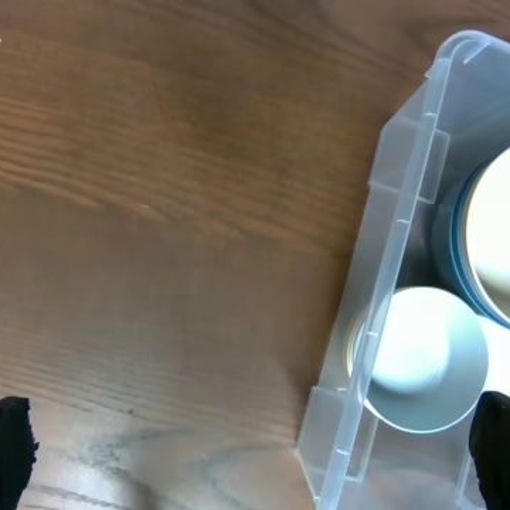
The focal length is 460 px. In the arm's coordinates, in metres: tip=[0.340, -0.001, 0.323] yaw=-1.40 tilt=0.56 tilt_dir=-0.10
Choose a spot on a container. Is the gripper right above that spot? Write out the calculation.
Container: pixel (499, 97)
Going straight down, the gripper lands at: (179, 320)
Error right in the picture ~ 0.261 m
Error up in the picture ~ 0.192 m
Picture right, in the arm's axes = (cos(yaw), sin(yaw)) = (cos(-1.40), sin(-1.40)) = (0.170, -0.985)
Picture up, in the arm's axes = (-sin(yaw), cos(yaw)) = (0.985, 0.170)
Move = error right * picture right + error up * picture up = 0.261 * (0.170, -0.985) + 0.192 * (0.985, 0.170) = (0.233, -0.224) m
Target = tip + move = (0.340, -0.001) + (0.233, -0.224) = (0.573, -0.225) m
Distance to move = sqrt(0.233**2 + (-0.224)**2) = 0.323 m
Lined up (within 0.02 m)? 0.323 >= 0.02, so no
